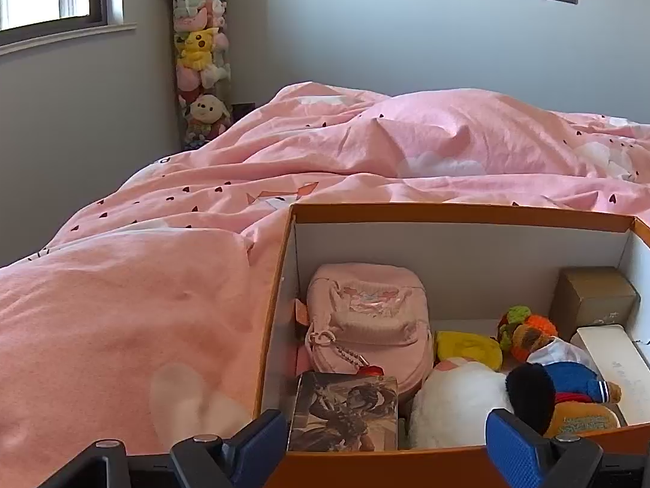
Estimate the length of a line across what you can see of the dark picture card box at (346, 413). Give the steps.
Actual size ~ 5.8 cm
Edge pixels: (293, 411), (397, 415)
Size in the image = sqrt((397 - 293)**2 + (415 - 411)**2) = 104 px
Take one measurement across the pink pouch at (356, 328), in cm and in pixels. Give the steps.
Actual size ~ 8.6 cm
Edge pixels: (308, 326), (432, 333)
Size in the image = sqrt((432 - 308)**2 + (333 - 326)**2) = 124 px
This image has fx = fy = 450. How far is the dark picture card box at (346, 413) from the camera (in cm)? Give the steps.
Depth = focal length * actual size / size in the image = 450 * 5.8 / 104 = 25.1 cm
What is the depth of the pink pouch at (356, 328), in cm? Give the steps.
Depth = focal length * actual size / size in the image = 450 * 8.6 / 124 = 31.2 cm
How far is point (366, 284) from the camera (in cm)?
33.5
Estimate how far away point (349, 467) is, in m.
0.16
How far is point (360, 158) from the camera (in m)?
0.67
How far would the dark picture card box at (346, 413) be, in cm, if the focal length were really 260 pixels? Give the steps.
Depth = focal length * actual size / size in the image = 260 * 5.8 / 104 = 14.5 cm
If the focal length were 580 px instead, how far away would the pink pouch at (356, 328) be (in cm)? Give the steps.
Depth = focal length * actual size / size in the image = 580 * 8.6 / 124 = 40.2 cm
